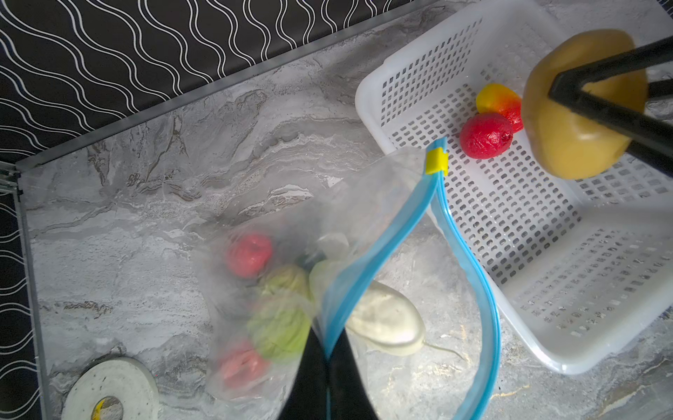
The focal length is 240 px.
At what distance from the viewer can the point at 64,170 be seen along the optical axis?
0.380m

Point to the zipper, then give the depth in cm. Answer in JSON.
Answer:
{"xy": [412, 225], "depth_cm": 8.9}

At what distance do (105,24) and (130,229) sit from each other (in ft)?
0.856

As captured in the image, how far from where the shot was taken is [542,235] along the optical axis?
333 mm

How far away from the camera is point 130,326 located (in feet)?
1.083

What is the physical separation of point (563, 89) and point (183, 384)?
0.487 metres

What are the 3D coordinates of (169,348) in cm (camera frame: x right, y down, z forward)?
(-22.2, 19.7, 32.3)

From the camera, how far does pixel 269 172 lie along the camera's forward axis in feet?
1.215

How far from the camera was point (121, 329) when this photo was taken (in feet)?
1.082

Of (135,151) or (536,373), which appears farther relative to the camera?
(135,151)

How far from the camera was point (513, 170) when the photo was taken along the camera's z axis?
354mm

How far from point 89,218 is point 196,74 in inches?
10.81

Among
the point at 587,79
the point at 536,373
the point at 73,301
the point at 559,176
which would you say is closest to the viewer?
the point at 587,79

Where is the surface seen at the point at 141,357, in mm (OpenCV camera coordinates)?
(-258, 207, 322)

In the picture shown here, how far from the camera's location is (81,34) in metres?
0.300

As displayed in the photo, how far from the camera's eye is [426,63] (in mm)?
311

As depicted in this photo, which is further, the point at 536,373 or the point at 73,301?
the point at 73,301

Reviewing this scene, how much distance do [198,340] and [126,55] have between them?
0.394 metres
